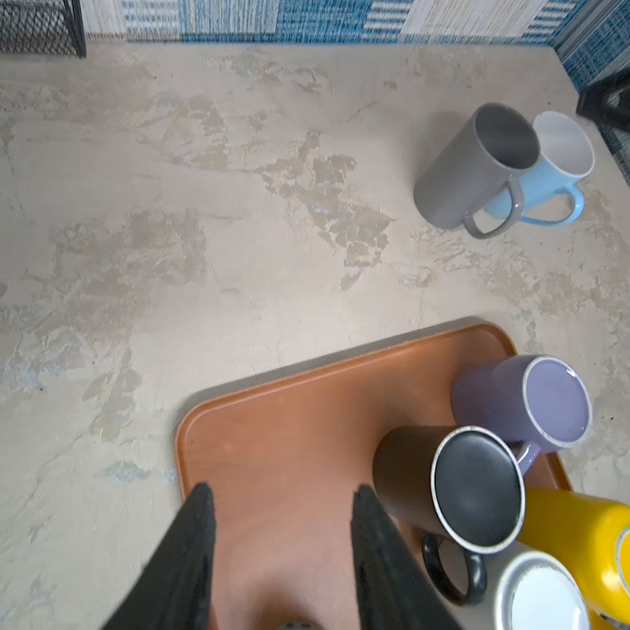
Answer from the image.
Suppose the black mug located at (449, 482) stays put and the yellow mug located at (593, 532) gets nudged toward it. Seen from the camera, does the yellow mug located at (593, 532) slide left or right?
left
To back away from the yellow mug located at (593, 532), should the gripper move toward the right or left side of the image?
left
